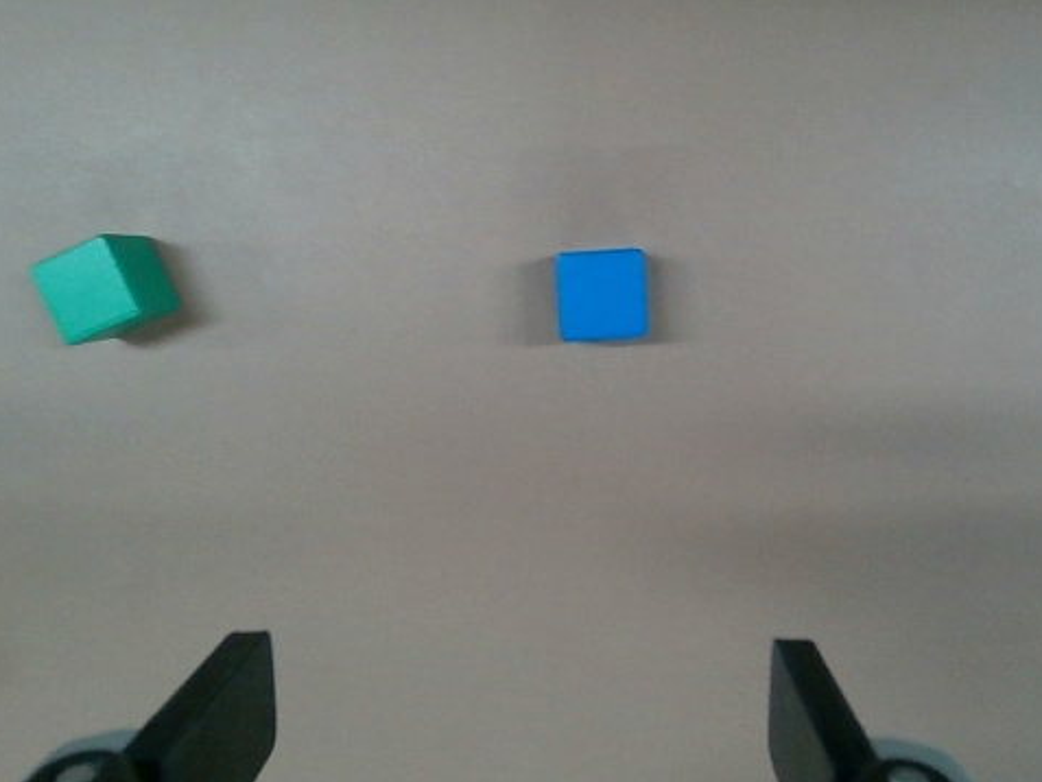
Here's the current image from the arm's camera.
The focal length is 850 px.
[request] What would you say the width of the blue cube near x=601, y=293 is, in centimeters? Round it.
[reply] 5 centimetres.
[request] What's the z-distance of the blue cube near x=601, y=293 from the camera, in centimeters? Round it.
[reply] 47 centimetres.
